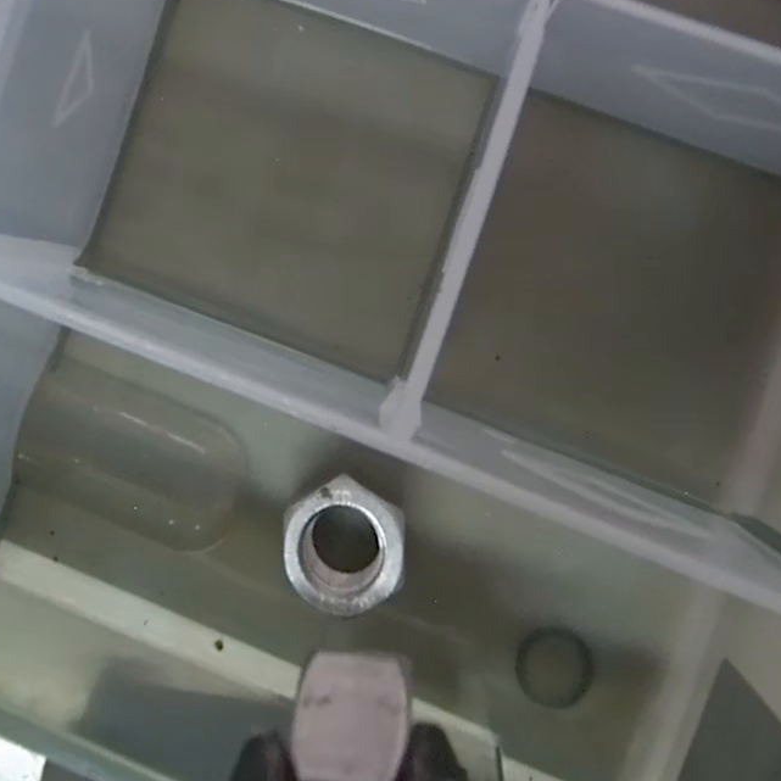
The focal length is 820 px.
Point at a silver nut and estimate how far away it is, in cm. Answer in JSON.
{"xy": [341, 533], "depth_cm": 17.0}
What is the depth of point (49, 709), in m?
0.138
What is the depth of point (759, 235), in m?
0.167
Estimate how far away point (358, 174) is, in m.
0.174
